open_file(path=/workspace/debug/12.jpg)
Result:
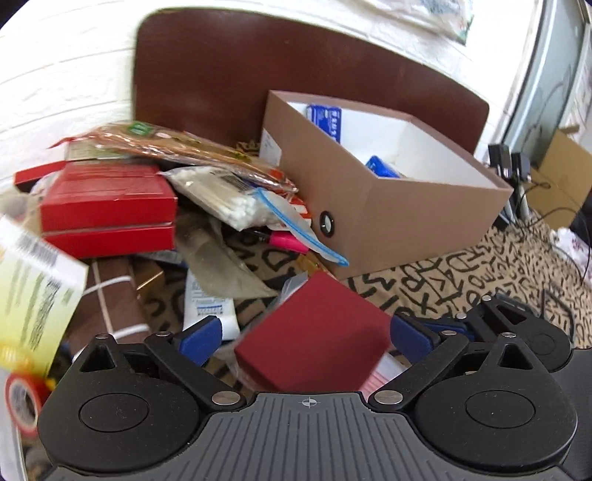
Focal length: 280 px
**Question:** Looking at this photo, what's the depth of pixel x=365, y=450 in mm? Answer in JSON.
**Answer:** {"result_mm": 44}

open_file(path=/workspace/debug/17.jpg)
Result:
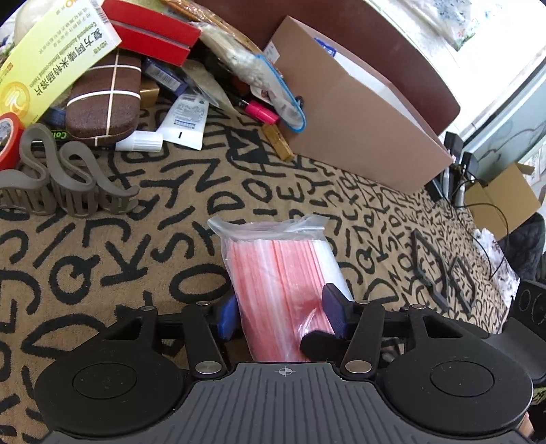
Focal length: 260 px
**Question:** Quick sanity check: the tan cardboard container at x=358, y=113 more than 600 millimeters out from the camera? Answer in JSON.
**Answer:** {"result": false}

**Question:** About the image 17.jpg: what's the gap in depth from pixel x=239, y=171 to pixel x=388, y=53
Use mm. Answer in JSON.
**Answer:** {"result_mm": 207}

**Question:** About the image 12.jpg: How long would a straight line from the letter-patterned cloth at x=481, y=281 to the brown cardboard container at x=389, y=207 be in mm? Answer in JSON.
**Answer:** {"result_mm": 220}

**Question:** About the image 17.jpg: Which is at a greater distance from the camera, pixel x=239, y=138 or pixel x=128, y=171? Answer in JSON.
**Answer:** {"result": "pixel x=239, y=138"}

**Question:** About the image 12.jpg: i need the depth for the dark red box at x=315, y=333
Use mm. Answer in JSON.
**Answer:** {"result_mm": 156}

